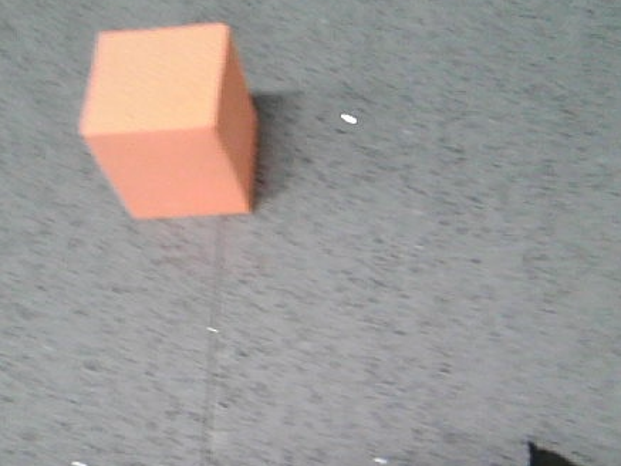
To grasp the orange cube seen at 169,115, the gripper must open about 8.4 centimeters.
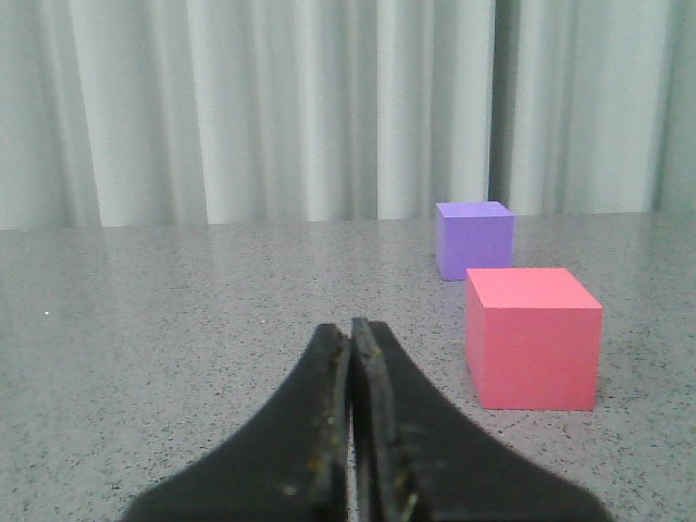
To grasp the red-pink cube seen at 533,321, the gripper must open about 7.6 centimeters.
